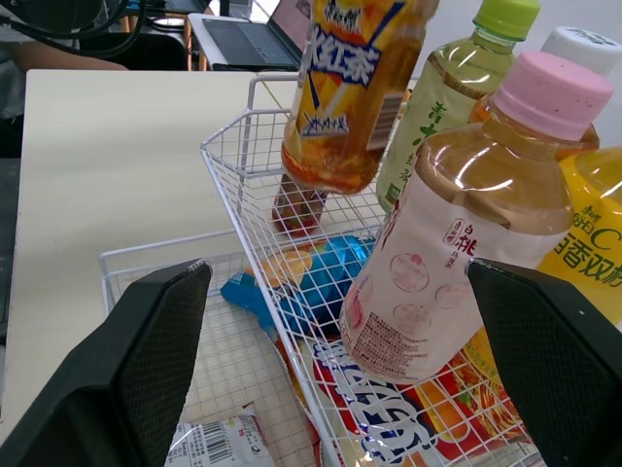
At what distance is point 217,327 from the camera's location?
37.3 centimetres

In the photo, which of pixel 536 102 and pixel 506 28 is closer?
pixel 536 102

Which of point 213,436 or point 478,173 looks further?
point 213,436

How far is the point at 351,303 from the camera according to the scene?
8.07 inches

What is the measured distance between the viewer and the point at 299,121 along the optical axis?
0.746 ft

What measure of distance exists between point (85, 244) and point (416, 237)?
0.39 m

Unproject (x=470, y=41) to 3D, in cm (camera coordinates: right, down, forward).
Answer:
(9.8, -12.1, 23.3)

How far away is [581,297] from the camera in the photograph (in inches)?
2.87

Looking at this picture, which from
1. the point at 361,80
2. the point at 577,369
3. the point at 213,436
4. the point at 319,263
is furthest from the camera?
the point at 319,263

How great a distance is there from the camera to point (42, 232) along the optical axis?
40.8cm

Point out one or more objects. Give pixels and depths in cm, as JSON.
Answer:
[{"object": "yellow bottle", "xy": [583, 264], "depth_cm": 15.0}]

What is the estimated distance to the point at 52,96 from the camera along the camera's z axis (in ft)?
1.96

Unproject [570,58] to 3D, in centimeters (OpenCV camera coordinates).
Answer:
(11.4, -7.8, 16.5)

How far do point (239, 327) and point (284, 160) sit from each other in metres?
0.20

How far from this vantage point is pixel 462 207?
0.13 meters

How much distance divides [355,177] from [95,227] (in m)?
0.33

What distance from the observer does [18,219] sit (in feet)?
1.36

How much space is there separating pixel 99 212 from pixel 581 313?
0.48 metres
